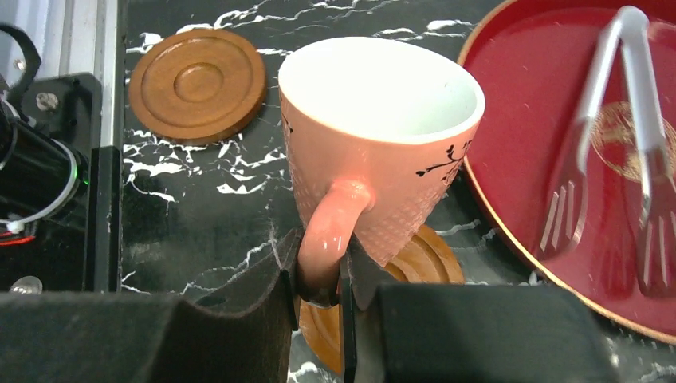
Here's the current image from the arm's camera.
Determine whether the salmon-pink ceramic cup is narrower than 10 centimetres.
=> Yes.
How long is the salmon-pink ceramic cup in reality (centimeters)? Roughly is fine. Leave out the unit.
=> 10
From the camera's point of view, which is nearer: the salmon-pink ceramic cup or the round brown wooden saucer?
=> salmon-pink ceramic cup
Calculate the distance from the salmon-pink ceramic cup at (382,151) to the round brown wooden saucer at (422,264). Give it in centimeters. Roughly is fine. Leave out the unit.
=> 14
